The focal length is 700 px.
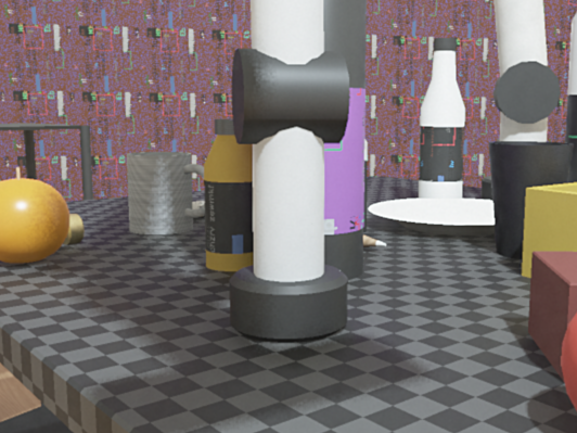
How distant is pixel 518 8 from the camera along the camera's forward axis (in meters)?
0.967

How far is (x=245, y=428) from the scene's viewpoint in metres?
0.316

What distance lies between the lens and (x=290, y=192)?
1.392 ft

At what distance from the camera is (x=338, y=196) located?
559mm

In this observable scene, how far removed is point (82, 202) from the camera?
104.1 cm

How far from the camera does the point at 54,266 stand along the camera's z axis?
637mm

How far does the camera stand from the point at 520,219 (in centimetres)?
63.7

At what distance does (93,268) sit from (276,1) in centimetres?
31.9

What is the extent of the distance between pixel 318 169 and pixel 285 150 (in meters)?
0.025

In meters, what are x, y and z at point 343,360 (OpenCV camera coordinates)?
(0.031, 0.081, 0.395)

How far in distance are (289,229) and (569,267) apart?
6.48 inches

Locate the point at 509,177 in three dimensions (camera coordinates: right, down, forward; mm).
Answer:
(203, -36, 635)

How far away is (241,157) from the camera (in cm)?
60.2

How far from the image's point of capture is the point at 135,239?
76.0cm

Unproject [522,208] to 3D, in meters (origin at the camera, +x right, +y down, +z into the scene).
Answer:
(0.215, -0.007, 0.634)
